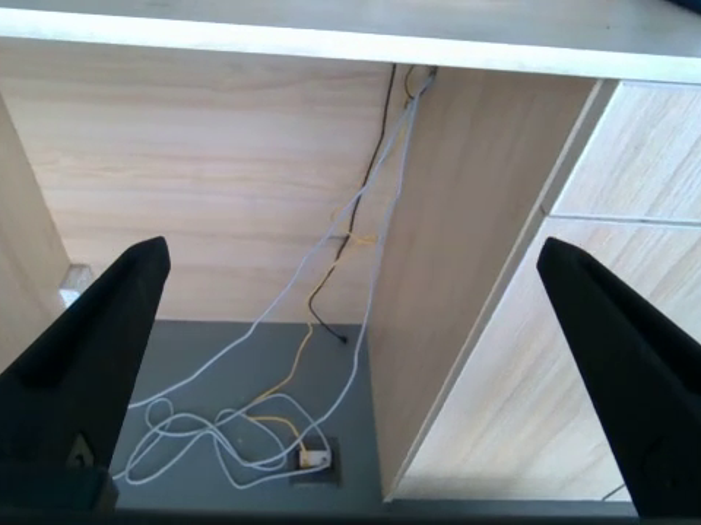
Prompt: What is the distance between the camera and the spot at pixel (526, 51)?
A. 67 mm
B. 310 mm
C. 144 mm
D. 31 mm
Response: B. 310 mm

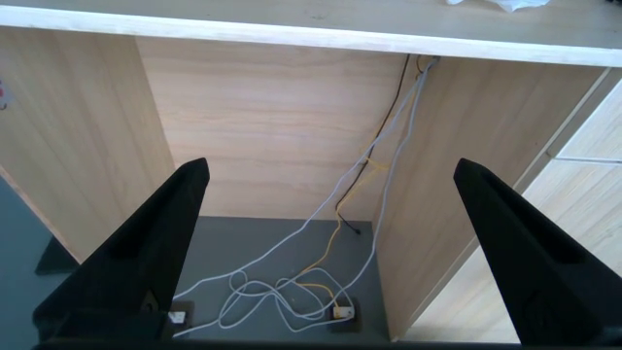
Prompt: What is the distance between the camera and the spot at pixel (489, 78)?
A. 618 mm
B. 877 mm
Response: A. 618 mm

